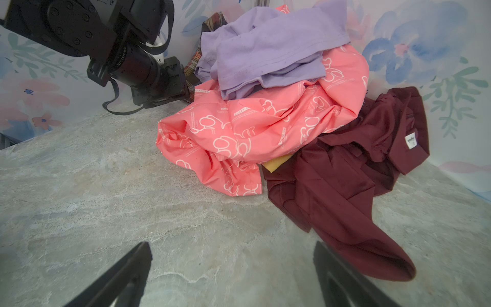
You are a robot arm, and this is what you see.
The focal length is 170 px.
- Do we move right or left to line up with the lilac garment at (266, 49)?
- Right.
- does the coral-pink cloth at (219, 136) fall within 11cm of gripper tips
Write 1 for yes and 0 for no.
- 0
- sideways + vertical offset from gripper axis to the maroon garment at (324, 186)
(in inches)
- Right by 5.6in, then down by 2.8in.
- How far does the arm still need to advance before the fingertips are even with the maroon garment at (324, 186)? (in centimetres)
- About 14.8cm.
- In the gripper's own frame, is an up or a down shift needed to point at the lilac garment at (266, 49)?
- Up.
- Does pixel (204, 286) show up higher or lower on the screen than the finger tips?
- Lower.
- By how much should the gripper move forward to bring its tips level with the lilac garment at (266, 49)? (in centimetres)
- About 26.8cm.
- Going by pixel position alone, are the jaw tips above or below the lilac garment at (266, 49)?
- Below.
